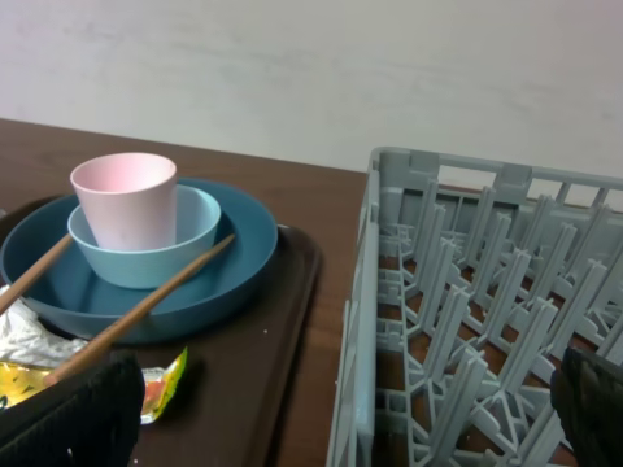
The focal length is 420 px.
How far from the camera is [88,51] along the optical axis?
1.952 feet

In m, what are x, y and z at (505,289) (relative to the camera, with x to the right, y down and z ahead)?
(0.142, 0.041, 0.297)

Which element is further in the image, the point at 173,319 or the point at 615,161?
the point at 615,161

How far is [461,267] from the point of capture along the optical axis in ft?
1.334

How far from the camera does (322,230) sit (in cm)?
46.7

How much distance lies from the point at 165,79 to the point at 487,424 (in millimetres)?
568

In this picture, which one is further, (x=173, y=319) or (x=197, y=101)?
(x=197, y=101)

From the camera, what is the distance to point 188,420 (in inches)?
10.26

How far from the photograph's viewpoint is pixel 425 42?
507 mm

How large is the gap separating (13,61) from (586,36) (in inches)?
29.95

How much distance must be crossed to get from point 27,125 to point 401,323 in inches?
25.25

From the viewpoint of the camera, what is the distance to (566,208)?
418mm

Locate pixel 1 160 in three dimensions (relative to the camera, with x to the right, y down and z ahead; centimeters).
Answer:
(-38.5, -9.2, 55.0)

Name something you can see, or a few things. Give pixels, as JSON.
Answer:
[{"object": "light-blue saucer", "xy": [190, 234]}]

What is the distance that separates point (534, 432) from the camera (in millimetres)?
226

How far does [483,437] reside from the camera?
247 mm

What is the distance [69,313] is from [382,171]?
29.3 cm

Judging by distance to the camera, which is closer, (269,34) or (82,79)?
(269,34)
